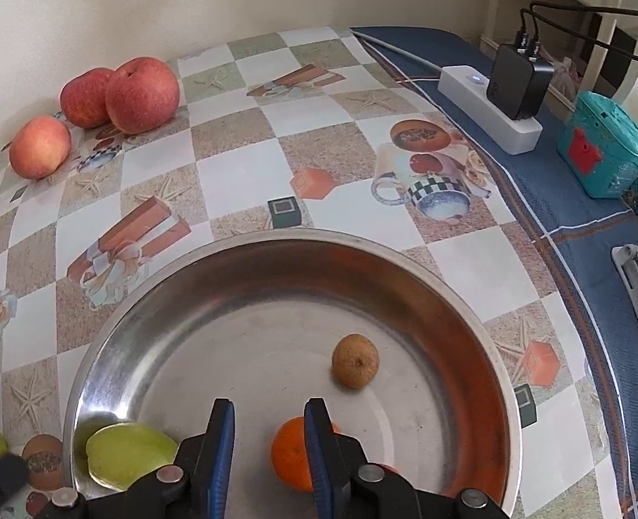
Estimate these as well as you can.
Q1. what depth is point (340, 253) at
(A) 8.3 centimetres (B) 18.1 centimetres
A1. B

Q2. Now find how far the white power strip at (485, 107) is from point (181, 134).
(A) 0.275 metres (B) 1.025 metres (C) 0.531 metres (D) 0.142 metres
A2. A

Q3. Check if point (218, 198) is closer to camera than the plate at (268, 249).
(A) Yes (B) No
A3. B

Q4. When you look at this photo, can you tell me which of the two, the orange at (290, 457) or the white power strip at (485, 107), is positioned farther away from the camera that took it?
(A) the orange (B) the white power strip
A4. B

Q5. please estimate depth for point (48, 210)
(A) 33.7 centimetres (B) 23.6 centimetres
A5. B

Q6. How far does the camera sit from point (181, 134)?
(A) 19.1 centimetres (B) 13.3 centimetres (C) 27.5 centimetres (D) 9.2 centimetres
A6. C

